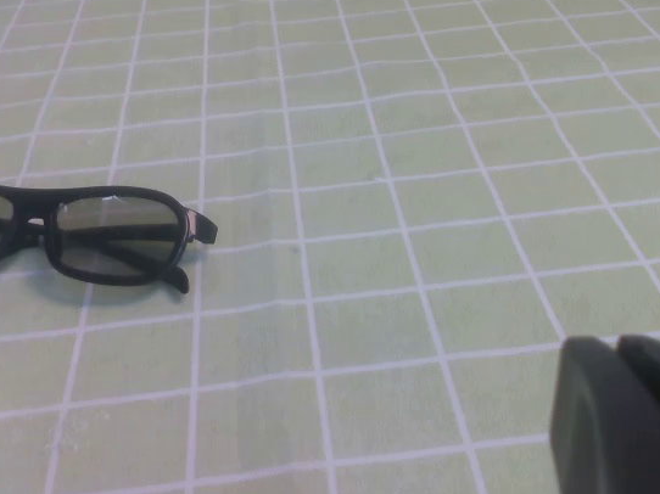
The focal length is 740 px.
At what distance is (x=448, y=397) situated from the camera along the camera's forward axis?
28.0cm

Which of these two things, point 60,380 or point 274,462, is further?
point 60,380

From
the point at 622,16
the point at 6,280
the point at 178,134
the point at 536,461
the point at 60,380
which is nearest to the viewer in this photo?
the point at 536,461

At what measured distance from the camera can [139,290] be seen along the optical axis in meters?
0.34

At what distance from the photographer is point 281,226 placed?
1.195ft

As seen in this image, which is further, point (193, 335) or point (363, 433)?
point (193, 335)

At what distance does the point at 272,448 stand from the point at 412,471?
5.1 cm

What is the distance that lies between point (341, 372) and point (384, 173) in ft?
0.44

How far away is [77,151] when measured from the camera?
1.410ft

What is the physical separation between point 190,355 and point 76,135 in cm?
20.0

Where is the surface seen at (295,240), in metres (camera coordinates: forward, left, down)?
(0.356, 0.017, -0.003)

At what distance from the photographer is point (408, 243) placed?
0.35 metres

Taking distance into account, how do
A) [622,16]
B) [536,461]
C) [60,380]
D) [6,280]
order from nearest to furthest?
[536,461] → [60,380] → [6,280] → [622,16]

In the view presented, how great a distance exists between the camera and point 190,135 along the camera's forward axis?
1.423 feet

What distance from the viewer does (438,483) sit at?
10.00 inches

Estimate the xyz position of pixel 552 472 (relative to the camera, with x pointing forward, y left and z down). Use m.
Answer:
(0.254, -0.076, 0.078)

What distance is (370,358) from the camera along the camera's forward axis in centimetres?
29.7

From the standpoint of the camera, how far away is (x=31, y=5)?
0.59 metres

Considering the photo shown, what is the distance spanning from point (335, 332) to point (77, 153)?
209 mm

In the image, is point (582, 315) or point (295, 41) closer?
point (582, 315)

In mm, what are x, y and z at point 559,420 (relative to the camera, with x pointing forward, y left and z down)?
(116, -36, 27)

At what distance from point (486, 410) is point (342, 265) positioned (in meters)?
0.10

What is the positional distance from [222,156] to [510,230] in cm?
16.5
